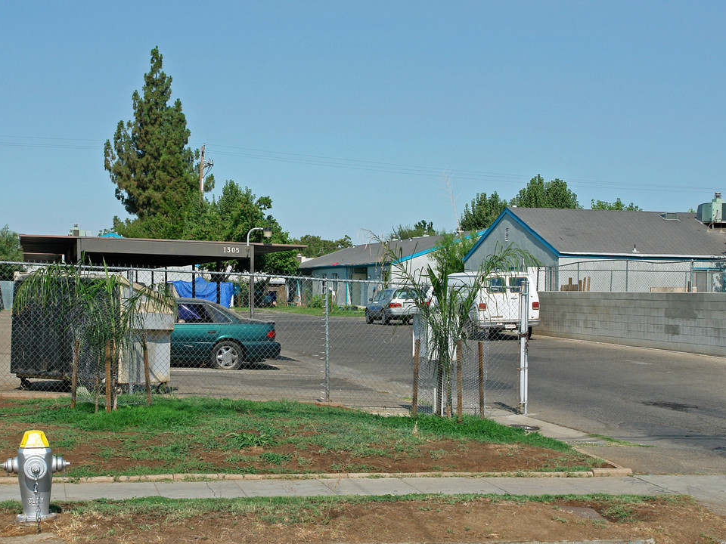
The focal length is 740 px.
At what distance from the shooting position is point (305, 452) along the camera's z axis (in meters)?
7.75

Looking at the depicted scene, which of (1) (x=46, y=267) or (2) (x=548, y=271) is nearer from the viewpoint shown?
(1) (x=46, y=267)

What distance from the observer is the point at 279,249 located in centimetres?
2914

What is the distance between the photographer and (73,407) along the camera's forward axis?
9199mm

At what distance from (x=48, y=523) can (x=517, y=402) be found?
8630 millimetres

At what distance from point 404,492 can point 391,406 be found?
5002mm

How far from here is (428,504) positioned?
20.1ft

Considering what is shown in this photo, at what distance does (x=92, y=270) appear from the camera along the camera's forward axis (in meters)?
9.57

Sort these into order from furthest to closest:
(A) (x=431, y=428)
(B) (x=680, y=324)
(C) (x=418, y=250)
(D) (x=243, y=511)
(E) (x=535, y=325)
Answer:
1. (C) (x=418, y=250)
2. (E) (x=535, y=325)
3. (B) (x=680, y=324)
4. (A) (x=431, y=428)
5. (D) (x=243, y=511)

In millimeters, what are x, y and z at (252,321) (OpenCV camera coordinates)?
(-2235, 1000, 14974)

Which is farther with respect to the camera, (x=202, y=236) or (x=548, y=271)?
(x=202, y=236)

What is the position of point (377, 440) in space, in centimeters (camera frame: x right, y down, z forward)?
(16, 186, 821)

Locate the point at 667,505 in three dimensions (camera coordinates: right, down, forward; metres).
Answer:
(2.65, 2.03, 6.46)

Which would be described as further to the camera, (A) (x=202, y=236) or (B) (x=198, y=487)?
(A) (x=202, y=236)

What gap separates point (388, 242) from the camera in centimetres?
923

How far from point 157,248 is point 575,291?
47.3ft

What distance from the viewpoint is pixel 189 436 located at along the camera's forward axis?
26.3 feet

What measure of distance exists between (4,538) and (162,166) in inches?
2344

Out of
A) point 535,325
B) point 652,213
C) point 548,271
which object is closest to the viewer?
point 535,325

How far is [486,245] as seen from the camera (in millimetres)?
39444

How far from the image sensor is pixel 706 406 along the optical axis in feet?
40.0

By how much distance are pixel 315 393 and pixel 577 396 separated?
466cm

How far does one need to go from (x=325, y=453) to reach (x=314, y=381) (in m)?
6.50
